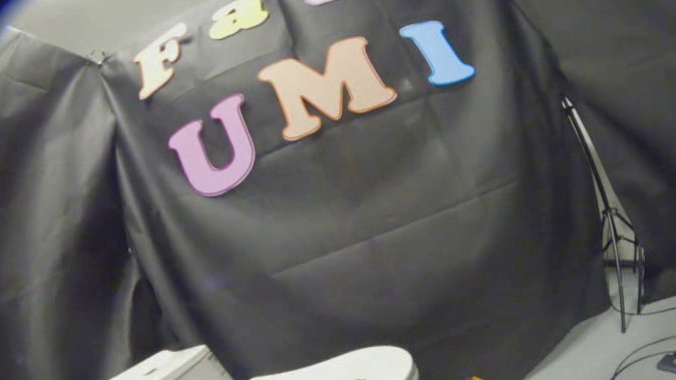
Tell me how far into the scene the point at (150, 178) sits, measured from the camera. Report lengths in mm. Looks like 987 millimetres.
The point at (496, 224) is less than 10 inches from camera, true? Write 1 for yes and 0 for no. 0
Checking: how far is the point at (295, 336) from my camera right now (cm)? It's 79.8 centimetres away.
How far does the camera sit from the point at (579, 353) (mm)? I'd say 607 millimetres.
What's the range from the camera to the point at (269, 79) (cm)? 96.6 centimetres.
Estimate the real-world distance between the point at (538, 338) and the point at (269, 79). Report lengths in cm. Around 124.2 centimetres, point to point.
